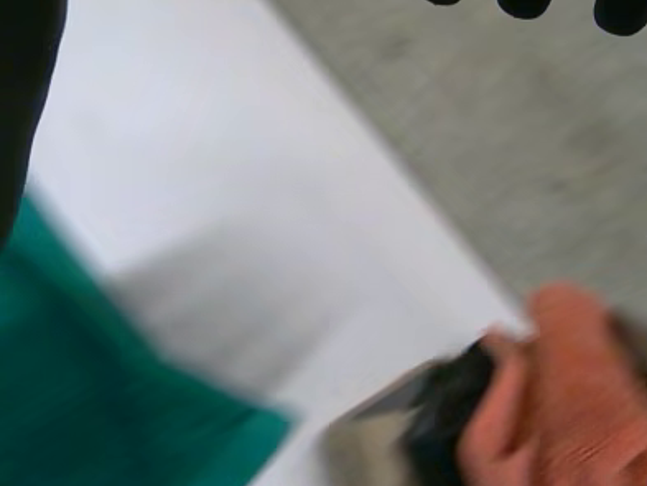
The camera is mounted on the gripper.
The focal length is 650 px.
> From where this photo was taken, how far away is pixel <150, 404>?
Roughly 277 millimetres
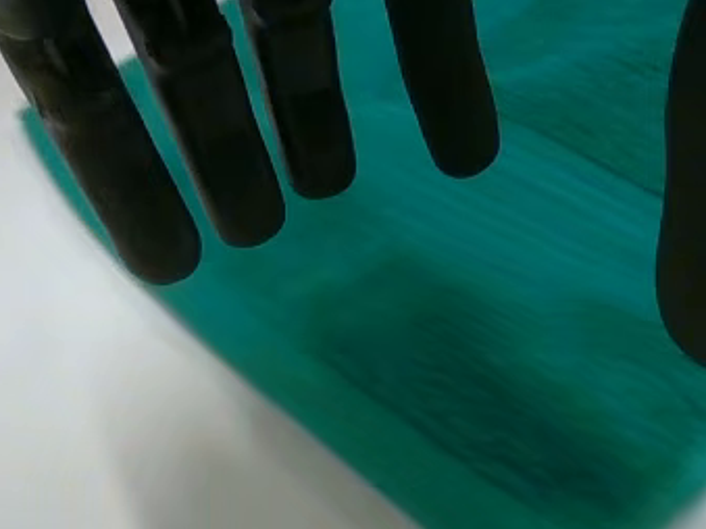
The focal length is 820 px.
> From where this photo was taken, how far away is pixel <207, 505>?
Roughly 194 millimetres
